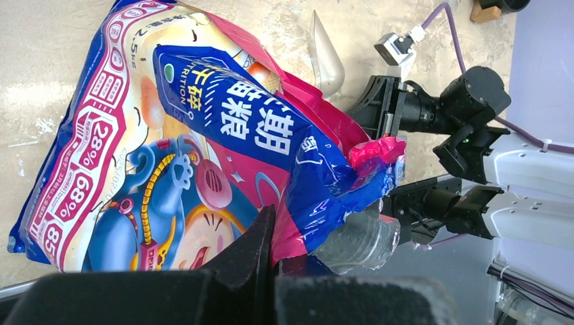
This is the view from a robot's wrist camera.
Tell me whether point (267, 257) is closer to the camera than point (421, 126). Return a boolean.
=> true
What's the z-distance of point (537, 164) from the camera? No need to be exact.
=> about 0.35 m
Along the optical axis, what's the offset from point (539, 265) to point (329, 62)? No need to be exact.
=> about -0.24 m
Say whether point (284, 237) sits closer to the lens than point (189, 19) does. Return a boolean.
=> true
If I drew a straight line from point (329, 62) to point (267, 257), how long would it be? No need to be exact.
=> about 0.42 m
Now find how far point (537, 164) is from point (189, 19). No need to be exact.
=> about 0.41 m
